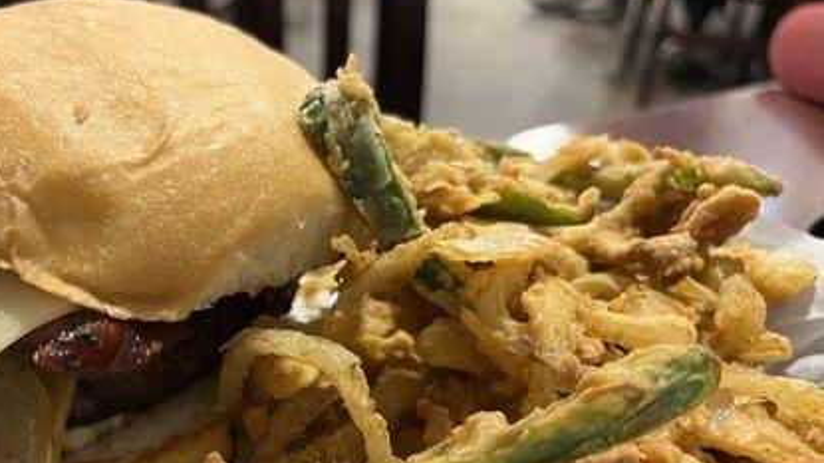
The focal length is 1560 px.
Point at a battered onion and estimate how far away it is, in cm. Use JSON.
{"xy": [324, 364], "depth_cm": 32.4}
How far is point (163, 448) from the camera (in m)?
0.341
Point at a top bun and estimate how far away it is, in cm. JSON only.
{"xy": [102, 154], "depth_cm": 32.4}
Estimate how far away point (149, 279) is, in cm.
32.4
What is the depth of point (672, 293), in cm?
36.1
